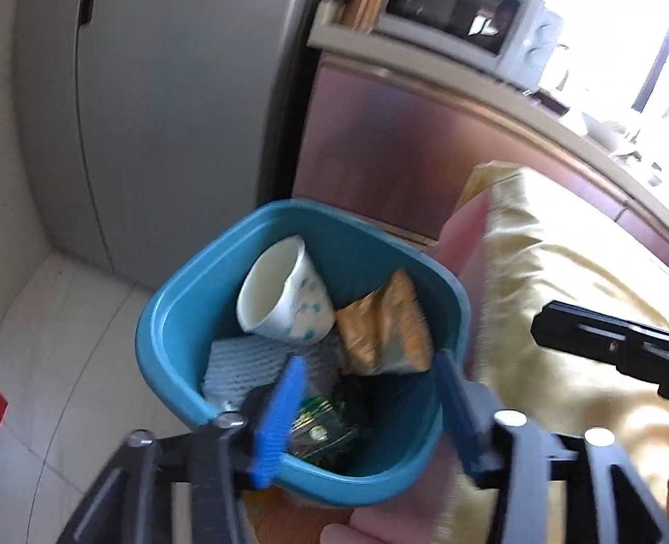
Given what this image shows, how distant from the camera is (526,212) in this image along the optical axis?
0.263 meters

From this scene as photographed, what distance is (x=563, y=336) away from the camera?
0.109 m

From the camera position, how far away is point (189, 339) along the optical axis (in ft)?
0.702

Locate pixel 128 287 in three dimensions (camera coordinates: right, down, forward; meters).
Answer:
(-0.672, 0.046, 0.876)

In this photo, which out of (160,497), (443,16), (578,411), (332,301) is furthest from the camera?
(443,16)

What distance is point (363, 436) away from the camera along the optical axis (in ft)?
0.849

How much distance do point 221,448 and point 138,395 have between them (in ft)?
2.738

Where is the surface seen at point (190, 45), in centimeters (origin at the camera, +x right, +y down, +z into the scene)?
(-24.7, -36.7, 38.4)

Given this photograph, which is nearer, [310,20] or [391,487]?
[391,487]

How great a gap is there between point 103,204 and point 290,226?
2.349 feet

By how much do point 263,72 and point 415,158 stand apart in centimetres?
31.5

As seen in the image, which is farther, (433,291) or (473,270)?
(473,270)

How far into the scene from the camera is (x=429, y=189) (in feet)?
1.940

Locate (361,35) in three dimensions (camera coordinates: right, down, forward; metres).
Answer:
(0.032, -0.387, 0.416)

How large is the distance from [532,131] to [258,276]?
529mm

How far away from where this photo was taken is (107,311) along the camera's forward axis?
0.804 m

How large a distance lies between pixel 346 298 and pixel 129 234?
724mm

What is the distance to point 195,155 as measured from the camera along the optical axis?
531 mm

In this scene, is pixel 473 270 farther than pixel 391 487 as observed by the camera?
Yes

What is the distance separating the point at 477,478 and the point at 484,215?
1.232 ft

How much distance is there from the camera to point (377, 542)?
0.628 feet

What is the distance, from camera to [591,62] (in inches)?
27.65

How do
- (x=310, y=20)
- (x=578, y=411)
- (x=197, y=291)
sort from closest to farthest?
(x=578, y=411) → (x=197, y=291) → (x=310, y=20)
